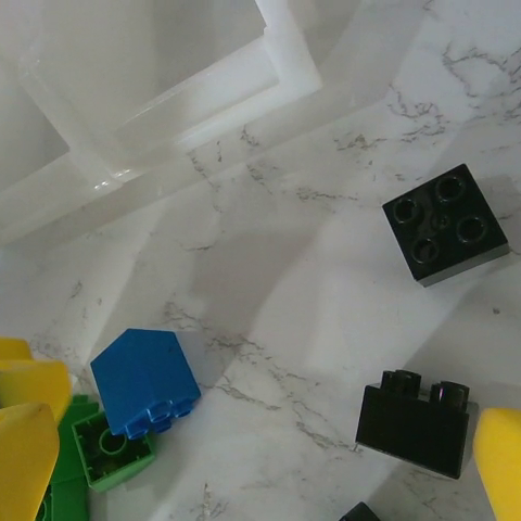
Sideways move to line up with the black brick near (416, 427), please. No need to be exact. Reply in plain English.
The horizontal offset in the image from the tool tip to the black brick near (416, 427) is 2 in to the right.
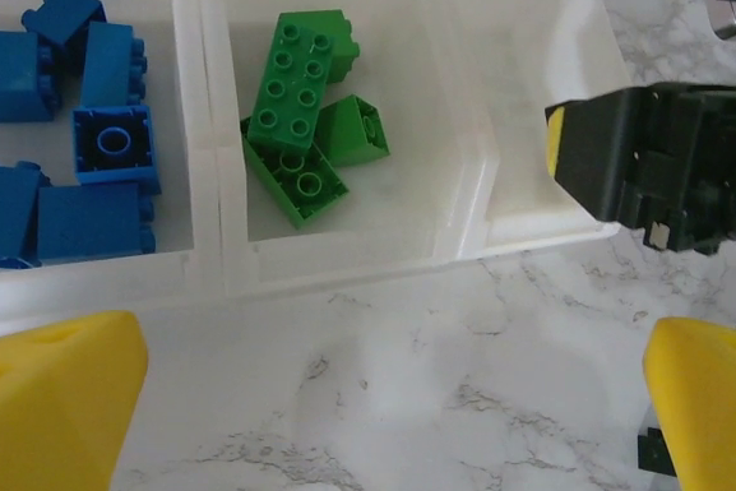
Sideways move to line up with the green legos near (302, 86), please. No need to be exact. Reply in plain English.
The horizontal offset in the image from the tool tip to the green legos near (302, 86) is 2 in to the left.
